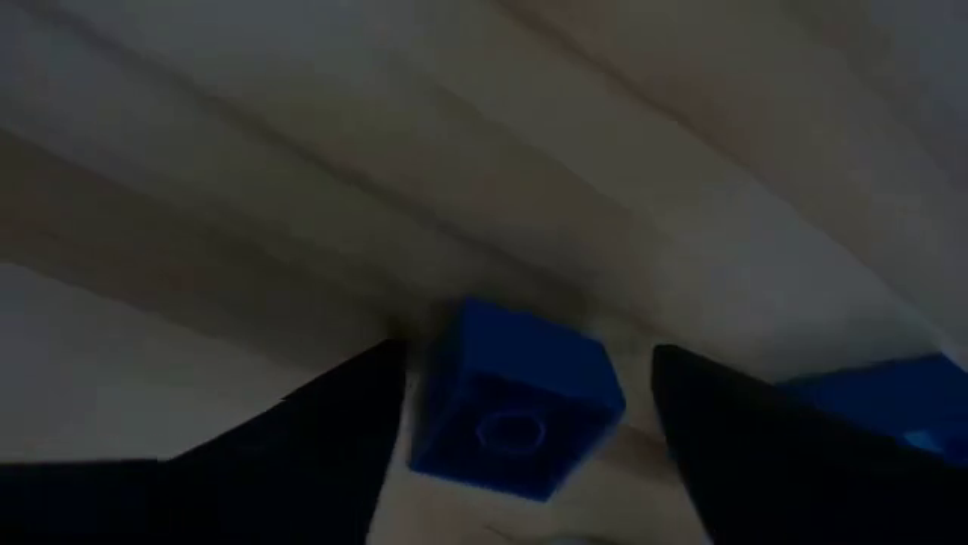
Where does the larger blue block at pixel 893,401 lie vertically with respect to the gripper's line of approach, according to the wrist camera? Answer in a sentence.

Move 0.010 m down.

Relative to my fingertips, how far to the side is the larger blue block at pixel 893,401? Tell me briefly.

Maybe 0.082 m to the right.

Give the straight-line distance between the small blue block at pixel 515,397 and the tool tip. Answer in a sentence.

That's about 0.020 m.

